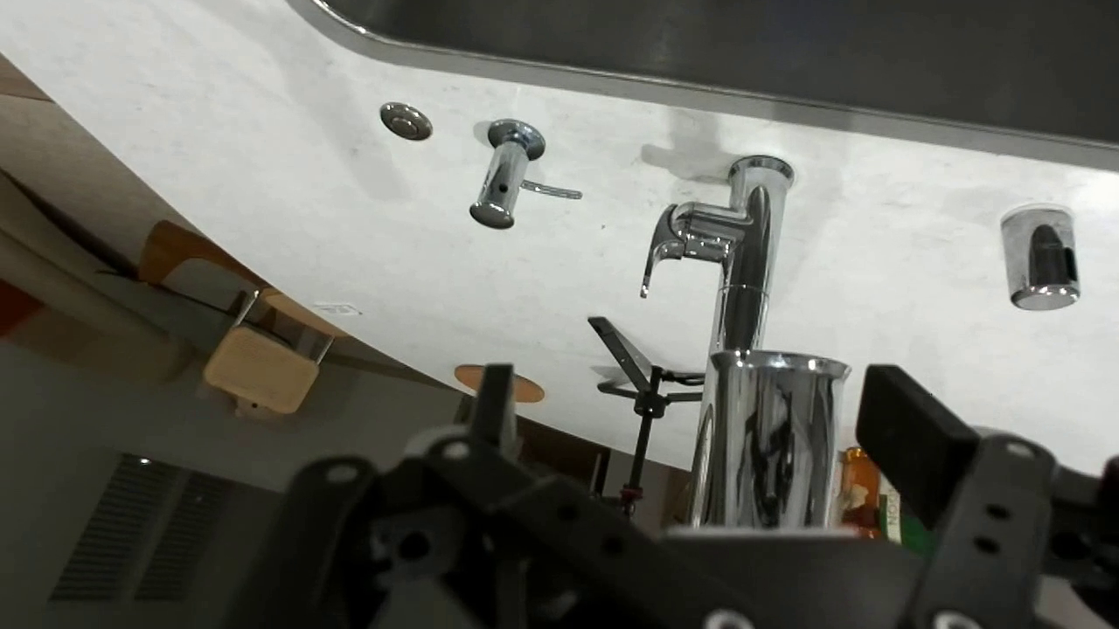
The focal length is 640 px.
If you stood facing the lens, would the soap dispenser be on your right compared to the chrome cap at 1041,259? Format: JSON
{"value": "yes"}

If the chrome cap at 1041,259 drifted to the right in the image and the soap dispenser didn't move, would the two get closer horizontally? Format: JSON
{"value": "no"}

